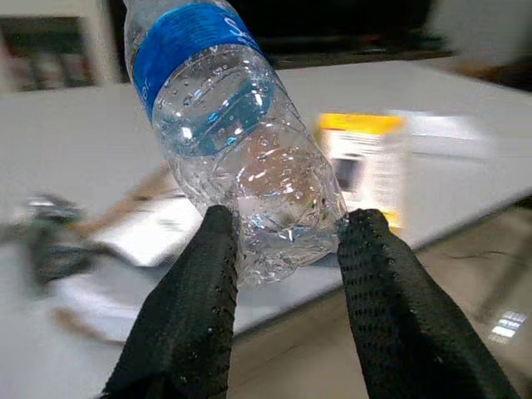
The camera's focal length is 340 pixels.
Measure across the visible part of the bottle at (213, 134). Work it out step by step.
Actual size ≈ 5.2 cm
Opposite edges: (168, 161), (286, 92)
Size in the image = √((286 − 168)² + (161 − 92)²) = 137 px
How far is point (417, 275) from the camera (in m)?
0.069
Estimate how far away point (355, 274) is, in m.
0.089
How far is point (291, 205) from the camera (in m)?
0.100
